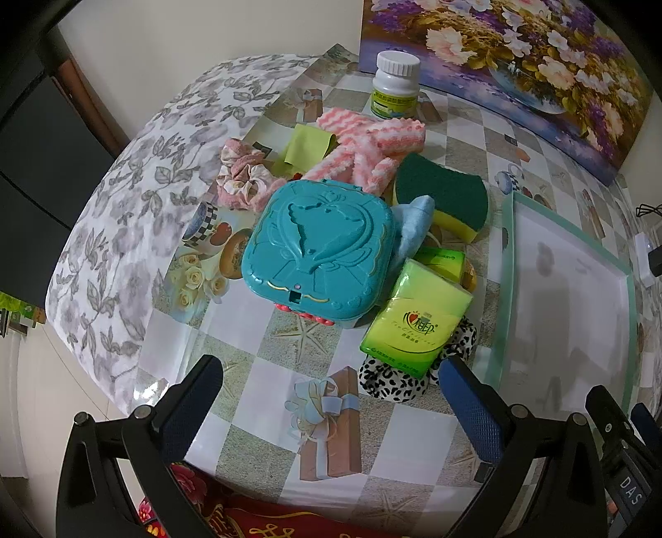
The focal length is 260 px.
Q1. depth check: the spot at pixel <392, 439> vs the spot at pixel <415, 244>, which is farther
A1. the spot at pixel <392, 439>

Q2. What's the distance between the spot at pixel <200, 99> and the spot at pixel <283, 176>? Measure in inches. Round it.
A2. 13 inches

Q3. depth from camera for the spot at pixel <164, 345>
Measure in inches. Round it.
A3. 8 inches

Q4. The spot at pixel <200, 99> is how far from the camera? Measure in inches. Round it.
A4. 14 inches

